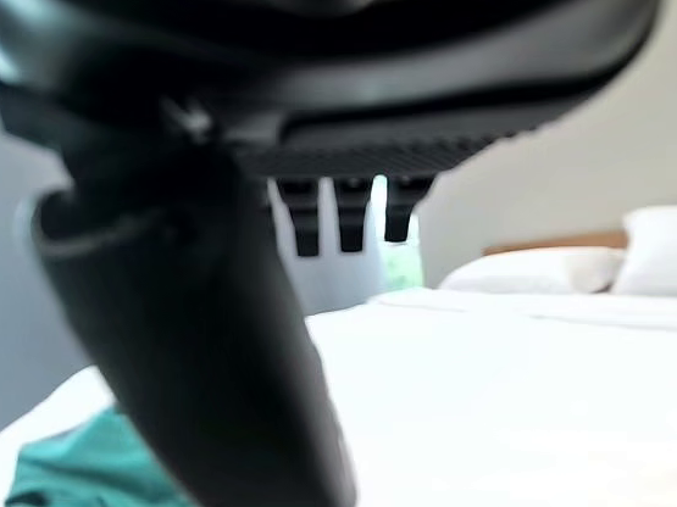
For this image, determine the depth of pixel (173, 229).
Pixel (173, 229) sits about 0.06 metres away.
Of pixel (134, 453) and pixel (306, 226), is the latter farther from the camera?
No
Given pixel (279, 184) and pixel (390, 151), return the one closer to the camera.
Pixel (390, 151) is closest.
Looking at this photo, what's the depth of pixel (192, 397)?
Around 0.06 metres.
From where this photo was taken, how far away is pixel (132, 212)?
0.06 metres, roughly.
